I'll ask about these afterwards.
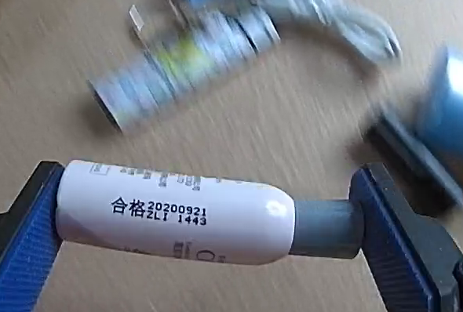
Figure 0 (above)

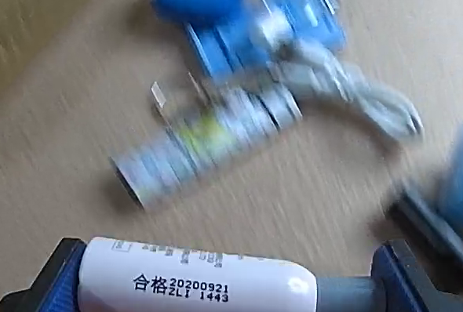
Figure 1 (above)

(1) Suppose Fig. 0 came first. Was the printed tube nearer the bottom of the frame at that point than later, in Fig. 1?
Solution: No.
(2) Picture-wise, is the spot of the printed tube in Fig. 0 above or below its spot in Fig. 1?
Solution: Above.
